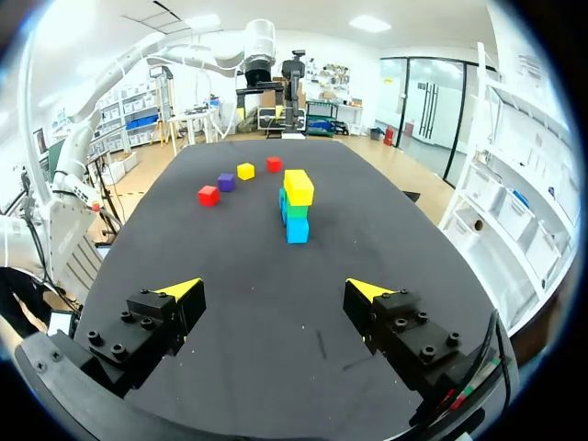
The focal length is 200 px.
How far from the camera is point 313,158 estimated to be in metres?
0.604

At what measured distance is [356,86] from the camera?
3.834 metres

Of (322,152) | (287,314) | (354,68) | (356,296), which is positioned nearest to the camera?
(356,296)

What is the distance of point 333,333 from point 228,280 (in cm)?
14.7

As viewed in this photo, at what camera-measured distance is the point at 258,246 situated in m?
0.290

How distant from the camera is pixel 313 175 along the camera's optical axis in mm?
495

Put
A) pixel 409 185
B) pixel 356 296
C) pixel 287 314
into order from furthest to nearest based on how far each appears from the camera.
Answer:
pixel 409 185 → pixel 287 314 → pixel 356 296

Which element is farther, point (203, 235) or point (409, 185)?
point (409, 185)

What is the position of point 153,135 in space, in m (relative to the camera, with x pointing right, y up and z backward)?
(-2.981, 1.837, -3.565)

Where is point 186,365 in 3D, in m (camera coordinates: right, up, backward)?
(-0.099, -0.159, -0.139)

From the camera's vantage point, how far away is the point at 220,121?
12.430ft

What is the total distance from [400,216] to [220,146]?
0.649 meters

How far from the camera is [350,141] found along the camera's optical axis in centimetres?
385.1

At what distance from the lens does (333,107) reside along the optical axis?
394.7cm

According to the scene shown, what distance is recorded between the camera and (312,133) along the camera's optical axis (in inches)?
154.25

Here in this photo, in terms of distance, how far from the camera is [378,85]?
12.452 ft

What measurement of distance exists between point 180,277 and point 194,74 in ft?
15.053

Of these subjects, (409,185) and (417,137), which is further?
(417,137)

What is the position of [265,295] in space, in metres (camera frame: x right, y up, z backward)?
(-0.020, -0.100, -0.223)

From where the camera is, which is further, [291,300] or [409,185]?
[409,185]

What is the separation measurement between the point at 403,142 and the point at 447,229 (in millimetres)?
3427

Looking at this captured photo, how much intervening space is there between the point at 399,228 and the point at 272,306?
0.928 ft

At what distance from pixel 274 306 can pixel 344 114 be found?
5.053 meters
